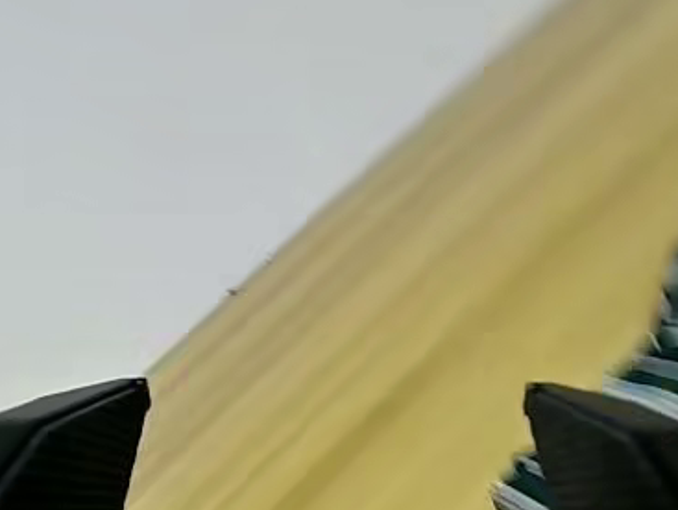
1. Between pixel x=320, y=198 and pixel x=420, y=377, which is at greater depth?
pixel x=320, y=198
2. At what distance from the camera does pixel x=72, y=213 appear? Roughly is fine.
It's 782 mm away.
3. Is pixel x=387, y=486 farther from the camera than pixel x=222, y=392, or is it the other way around?
My answer is pixel x=222, y=392.
4. I'm trying to figure out if pixel x=170, y=327 or pixel x=353, y=361 is closer to the camera. Which?
Pixel x=353, y=361.
